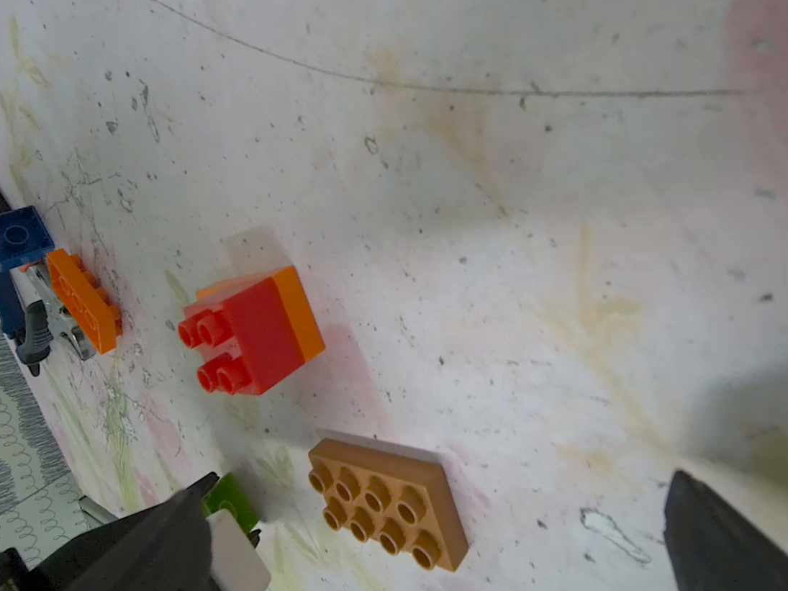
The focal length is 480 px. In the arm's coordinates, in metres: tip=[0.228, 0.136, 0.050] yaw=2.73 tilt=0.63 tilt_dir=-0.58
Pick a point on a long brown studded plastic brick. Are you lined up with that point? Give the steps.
Long brown studded plastic brick: at (385, 493)
Going straight down, the gripper lands at: (532, 394)
Error right in the image ≈ -0.046 m
Error up in the image ≈ -0.055 m
Image right, in the arm's axes = (cos(yaw), sin(yaw)) = (cos(2.73), sin(2.73)) = (-0.916, 0.400)
Image up, in the arm's axes = (-sin(yaw), cos(yaw)) = (-0.400, -0.916)
Move = error right × image right + error up × image up = -0.046 × (-0.916, 0.400) + (-0.055) × (-0.400, -0.916) = (0.064, 0.032) m
Goal = tip + move = (0.228, 0.136) + (0.064, 0.032) = (0.292, 0.168) m
Distance to move = √(0.064² + 0.032²) = 0.072 m
Lined up (within 0.02 m)? 0.072 ≥ 0.02, so no
